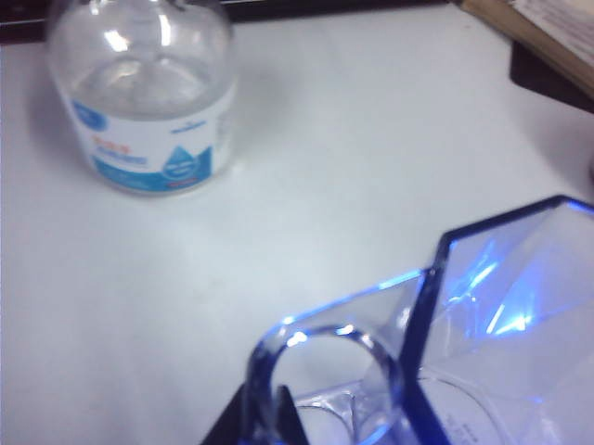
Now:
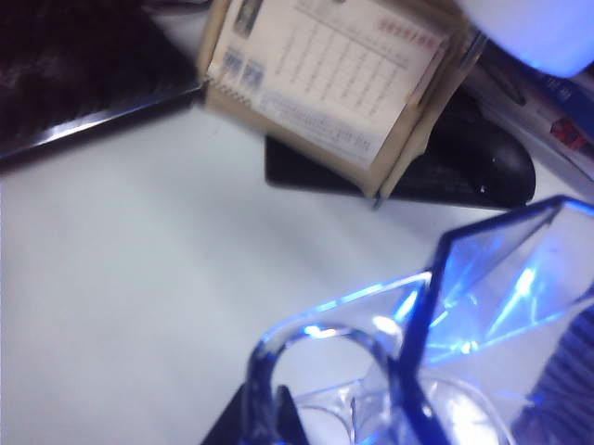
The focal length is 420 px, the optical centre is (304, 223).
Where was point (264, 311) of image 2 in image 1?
[501, 180]
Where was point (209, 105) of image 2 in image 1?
[466, 3]
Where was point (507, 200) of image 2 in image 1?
out of view
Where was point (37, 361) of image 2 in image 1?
[319, 156]
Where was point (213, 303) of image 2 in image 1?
[457, 160]
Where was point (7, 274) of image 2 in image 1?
[300, 91]
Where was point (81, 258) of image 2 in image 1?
[353, 95]
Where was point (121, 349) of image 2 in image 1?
[380, 169]
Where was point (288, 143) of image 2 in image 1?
[539, 49]
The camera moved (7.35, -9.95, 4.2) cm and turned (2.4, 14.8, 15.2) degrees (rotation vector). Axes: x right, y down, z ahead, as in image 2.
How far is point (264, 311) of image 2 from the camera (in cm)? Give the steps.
In image 1: (501, 180)
Lens distortion: small
Corrected for the turn = (501, 180) rotated by (-2.4, -14.8, -15.2) degrees = (367, 168)
Shift in y = 168 - 311 = -143 px
Pixels from centre = 168 - 223 = -55 px
Depth = (focal length * move down - pixels from centre * move ahead) / shift = (420 * (-9.95) - (-55) * 4.2) / (-143) = (-4179 - (-231)) / (-143) = -3948 / (-143) = 27.6 cm
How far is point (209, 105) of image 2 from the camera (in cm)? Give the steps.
In image 1: (466, 3)
Lens distortion: small
Corrected for the turn = (466, 3) rotated by (-2.4, -14.8, -15.2) degrees = (294, 16)
Shift in y = 16 - 105 = -89 px
Pixels from centre = 16 - 223 = -207 px
Depth = (focal length * move down - pixels from centre * move ahead) / shift = (420 * (-9.95) - (-207) * 4.2) / (-89) = (-4179 - (-869.4)) / (-89) = -3309.6 / (-89) = 37.2 cm
